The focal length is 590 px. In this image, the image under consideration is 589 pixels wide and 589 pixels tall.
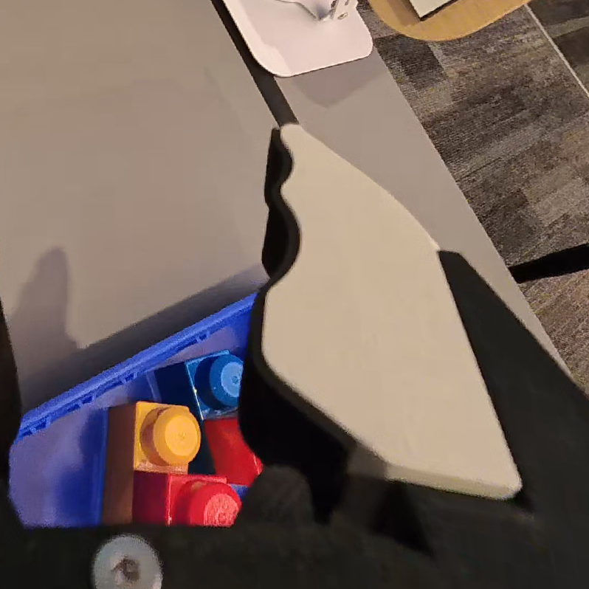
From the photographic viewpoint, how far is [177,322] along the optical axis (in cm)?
39.4

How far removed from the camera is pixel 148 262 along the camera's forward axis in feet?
1.28

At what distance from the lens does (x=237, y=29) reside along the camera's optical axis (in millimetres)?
492

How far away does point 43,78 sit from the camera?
36.4 cm

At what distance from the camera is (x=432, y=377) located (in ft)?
0.27

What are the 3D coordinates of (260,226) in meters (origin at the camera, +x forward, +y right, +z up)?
(0.458, -0.029, 0.054)

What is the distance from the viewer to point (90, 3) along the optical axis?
40.2cm

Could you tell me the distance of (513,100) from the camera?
228.9cm

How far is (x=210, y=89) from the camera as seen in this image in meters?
0.46

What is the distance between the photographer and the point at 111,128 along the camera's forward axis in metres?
0.39
